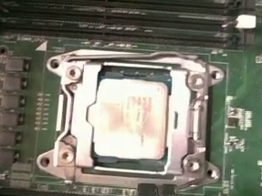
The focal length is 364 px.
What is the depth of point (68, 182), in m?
0.202
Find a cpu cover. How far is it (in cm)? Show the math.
Pixel: (188, 113)
Edge pixels: (58, 116), (206, 122)
Size in pixels = √((206 - 58)² + (122 - 116)²) = 148 px
Real size ≈ 8.3 cm
Depth = focal length × real size / size in pixels = 364 × 8.3 / 148 = 20.4 cm
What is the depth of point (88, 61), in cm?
20.9
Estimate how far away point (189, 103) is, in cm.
20.3
